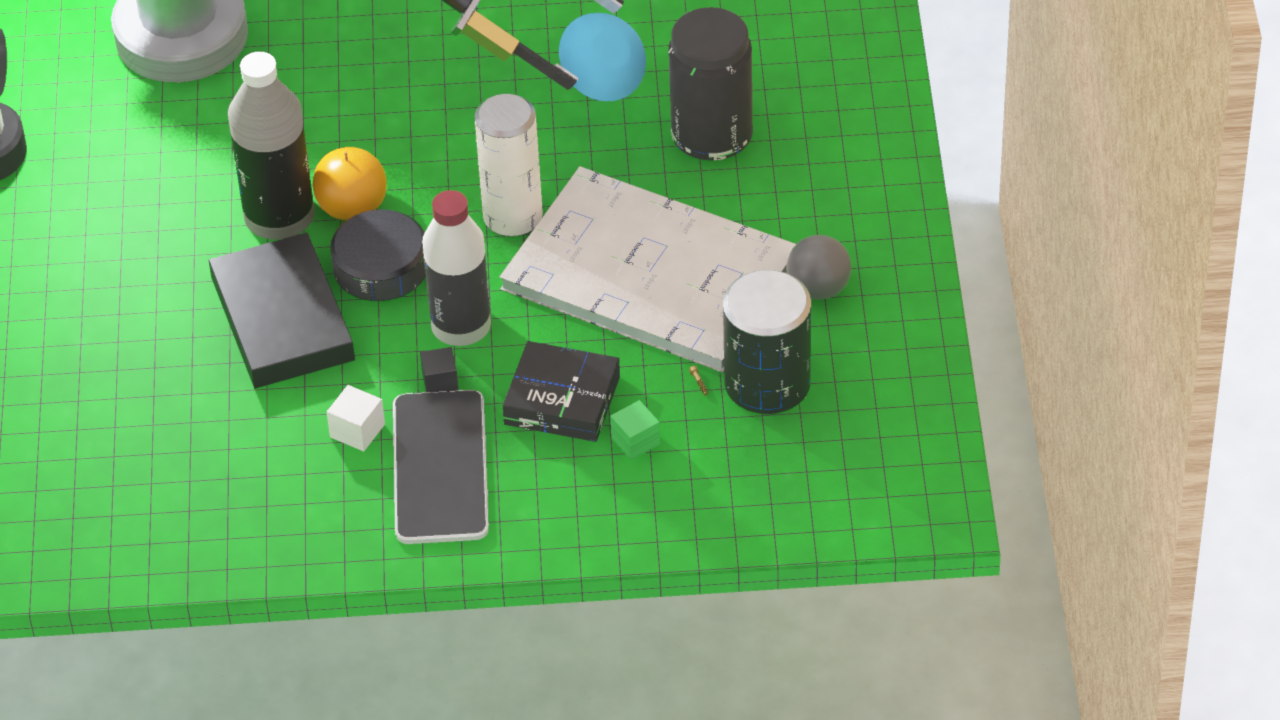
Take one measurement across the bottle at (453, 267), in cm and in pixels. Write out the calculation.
Actual span ≈ 5.0 cm
Edge pixels: (426, 270), (485, 265)
Span in pixels = √((485 - 426)² + (270 - 265)²) = 59 px
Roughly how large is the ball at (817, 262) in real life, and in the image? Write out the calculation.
Actual span ≈ 5.5 cm
Edge pixels: (798, 242), (842, 288)
Span in pixels = √((842 - 798)² + (288 - 242)²) = 64 px
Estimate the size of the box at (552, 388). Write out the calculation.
Actual span ≈ 8.7 cm
Edge pixels: (512, 381), (611, 400)
Span in pixels = √((611 - 512)² + (400 - 381)²) = 101 px
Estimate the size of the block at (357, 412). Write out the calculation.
Actual span ≈ 4.6 cm
Edge pixels: (345, 443), (366, 393)
Span in pixels = √((366 - 345)² + (443 - 393)²) = 54 px
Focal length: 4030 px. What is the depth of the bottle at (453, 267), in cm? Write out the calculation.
Distance = focal length × actual span / span in pixels = 4030 × 5.0 / 59 = 341.5 cm
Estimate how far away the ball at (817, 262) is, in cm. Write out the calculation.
Distance = focal length × actual span / span in pixels = 4030 × 5.5 / 64 = 346.3 cm
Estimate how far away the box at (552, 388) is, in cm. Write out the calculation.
Distance = focal length × actual span / span in pixels = 4030 × 8.7 / 101 = 347.1 cm
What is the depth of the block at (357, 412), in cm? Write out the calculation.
Distance = focal length × actual span / span in pixels = 4030 × 4.6 / 54 = 343.3 cm
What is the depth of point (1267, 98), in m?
4.628
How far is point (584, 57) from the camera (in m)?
3.581
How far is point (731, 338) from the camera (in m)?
3.390
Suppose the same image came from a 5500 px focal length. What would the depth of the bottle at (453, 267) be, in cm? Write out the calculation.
Distance = focal length × actual span / span in pixels = 5500 × 5.0 / 59 = 466.1 cm
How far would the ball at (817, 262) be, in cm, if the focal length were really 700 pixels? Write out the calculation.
Distance = focal length × actual span / span in pixels = 700 × 5.5 / 64 = 60.2 cm
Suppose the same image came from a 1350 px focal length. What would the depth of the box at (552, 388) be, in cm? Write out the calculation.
Distance = focal length × actual span / span in pixels = 1350 × 8.7 / 101 = 116.3 cm
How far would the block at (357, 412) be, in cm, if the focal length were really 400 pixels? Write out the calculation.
Distance = focal length × actual span / span in pixels = 400 × 4.6 / 54 = 34.1 cm
